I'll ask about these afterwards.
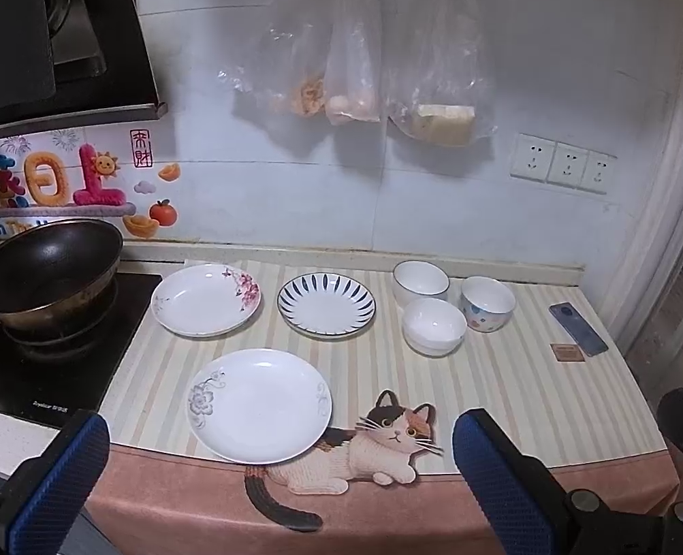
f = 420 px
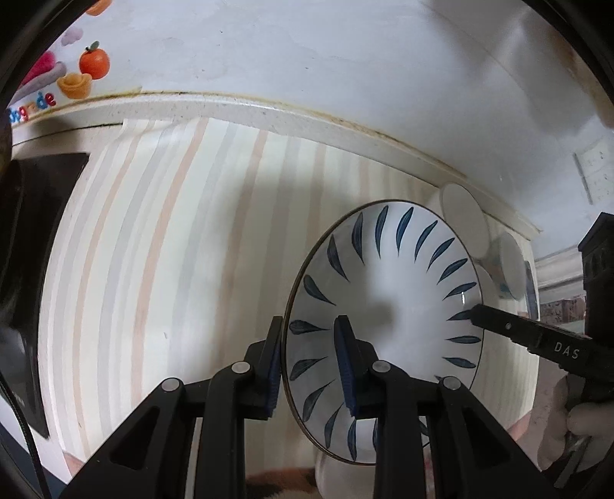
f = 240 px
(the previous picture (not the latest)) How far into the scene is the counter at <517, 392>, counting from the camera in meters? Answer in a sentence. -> The distance between the lens and the counter at <517, 392> is 0.639 meters.
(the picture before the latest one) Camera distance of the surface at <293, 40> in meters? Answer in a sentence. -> From where the picture was taken, the surface at <293, 40> is about 0.540 meters away.
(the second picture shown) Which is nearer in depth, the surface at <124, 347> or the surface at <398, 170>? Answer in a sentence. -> Between the surface at <124, 347> and the surface at <398, 170>, the lens is nearest to the surface at <124, 347>.
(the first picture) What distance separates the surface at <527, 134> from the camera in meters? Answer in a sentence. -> The z-distance from the camera to the surface at <527, 134> is 0.712 meters.
